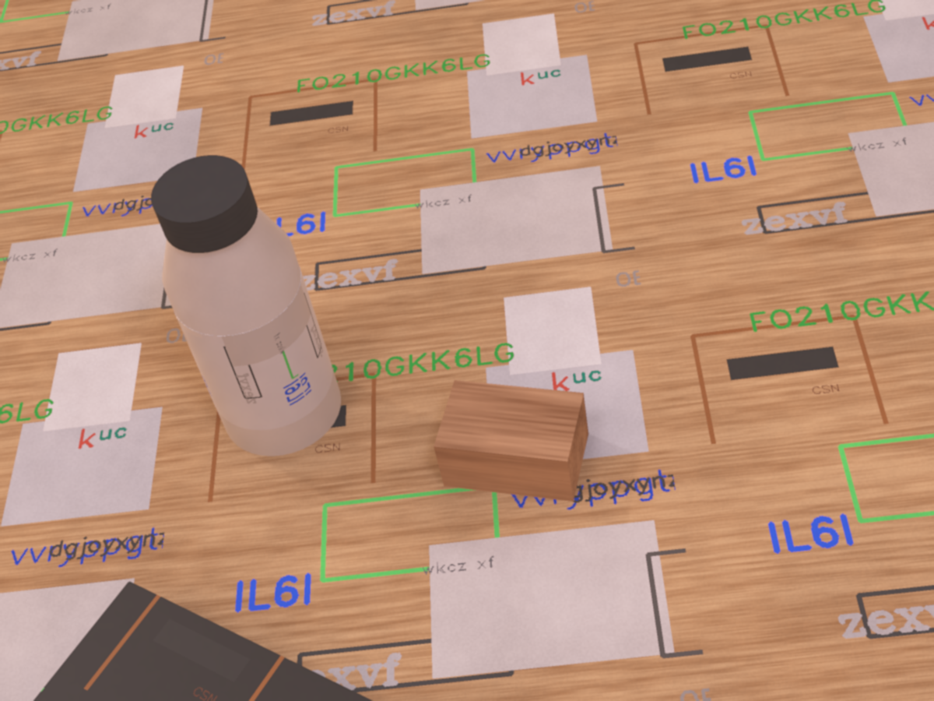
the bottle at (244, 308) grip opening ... 42 millimeters
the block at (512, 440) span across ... 49 millimeters
